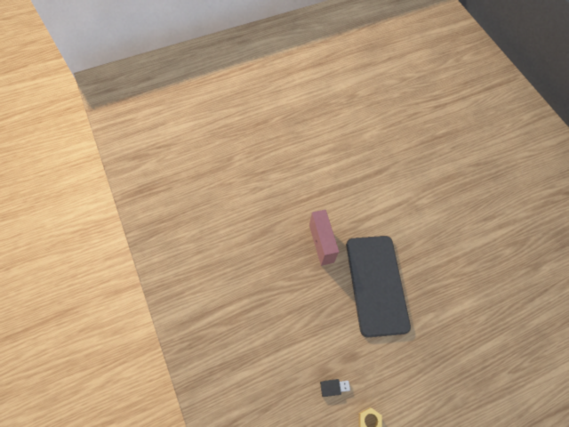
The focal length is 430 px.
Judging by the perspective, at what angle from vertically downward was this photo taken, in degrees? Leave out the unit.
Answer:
26
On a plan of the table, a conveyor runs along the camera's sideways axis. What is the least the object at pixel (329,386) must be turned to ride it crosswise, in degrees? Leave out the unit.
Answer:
79
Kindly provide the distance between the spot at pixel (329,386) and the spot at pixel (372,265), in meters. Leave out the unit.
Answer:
0.174
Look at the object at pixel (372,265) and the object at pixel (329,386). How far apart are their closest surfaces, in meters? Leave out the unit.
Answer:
0.061
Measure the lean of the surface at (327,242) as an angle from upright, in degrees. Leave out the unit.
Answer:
90
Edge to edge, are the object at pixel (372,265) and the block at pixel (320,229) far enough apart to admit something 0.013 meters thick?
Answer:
Yes.
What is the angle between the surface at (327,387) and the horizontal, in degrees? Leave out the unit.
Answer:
1
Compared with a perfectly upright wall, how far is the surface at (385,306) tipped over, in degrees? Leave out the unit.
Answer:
90
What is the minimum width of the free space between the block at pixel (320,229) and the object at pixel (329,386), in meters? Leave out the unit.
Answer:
0.153
